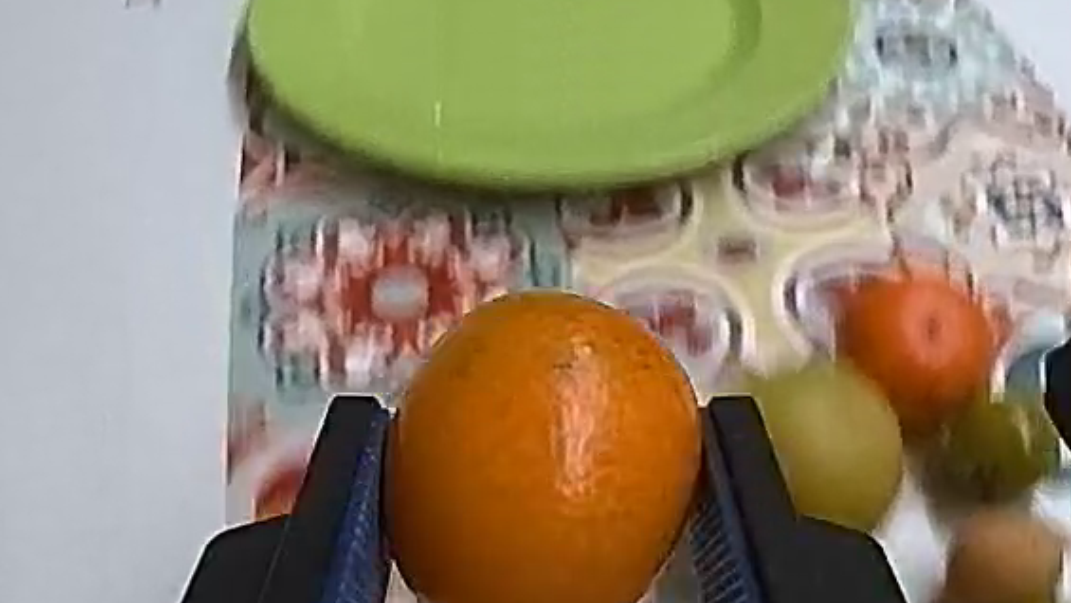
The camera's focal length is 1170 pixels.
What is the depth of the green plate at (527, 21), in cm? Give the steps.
Physical span ≈ 21.5 cm
Edge pixels: (247, 23), (850, 23)
Apparent span = 850 − 247 = 603 px
Distance = focal length × physical span / apparent span = 1170 × 21.5 / 603 = 41.7 cm
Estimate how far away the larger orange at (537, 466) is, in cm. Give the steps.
Physical span ≈ 2.8 cm
Edge pixels: (390, 442), (691, 492)
Apparent span = √((691 − 390)² + (492 − 442)²) = 305 px
Distance = focal length × physical span / apparent span = 1170 × 2.8 / 305 = 10.7 cm
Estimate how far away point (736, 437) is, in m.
0.108
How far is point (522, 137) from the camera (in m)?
0.371
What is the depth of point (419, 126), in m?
0.371
